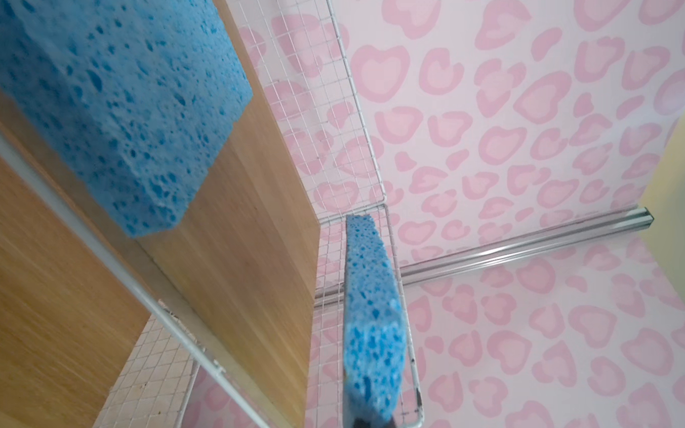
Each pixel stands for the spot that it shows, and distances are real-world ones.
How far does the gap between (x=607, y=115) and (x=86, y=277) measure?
25.46 inches

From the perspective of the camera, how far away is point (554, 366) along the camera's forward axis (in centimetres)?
54.0

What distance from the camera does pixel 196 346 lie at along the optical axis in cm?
14.0

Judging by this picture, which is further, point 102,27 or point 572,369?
point 572,369

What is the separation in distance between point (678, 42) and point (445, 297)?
19.59 inches

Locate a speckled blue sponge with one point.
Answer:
(374, 322)

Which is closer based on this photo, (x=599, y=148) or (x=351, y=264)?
(x=351, y=264)

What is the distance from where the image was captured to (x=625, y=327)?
1.761ft

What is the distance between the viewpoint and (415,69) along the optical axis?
419 mm

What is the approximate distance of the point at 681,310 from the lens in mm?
522

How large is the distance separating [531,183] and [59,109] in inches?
24.23

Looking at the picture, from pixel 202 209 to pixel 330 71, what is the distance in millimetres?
308

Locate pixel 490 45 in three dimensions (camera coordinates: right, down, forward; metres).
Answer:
(0.178, -0.187, 0.405)

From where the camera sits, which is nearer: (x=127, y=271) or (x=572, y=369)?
(x=127, y=271)

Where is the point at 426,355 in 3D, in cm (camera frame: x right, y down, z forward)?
(16.0, 25.3, 62.1)

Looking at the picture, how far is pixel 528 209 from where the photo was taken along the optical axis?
606mm

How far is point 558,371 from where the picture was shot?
21.04 inches

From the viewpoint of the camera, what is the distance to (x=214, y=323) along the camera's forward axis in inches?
5.48
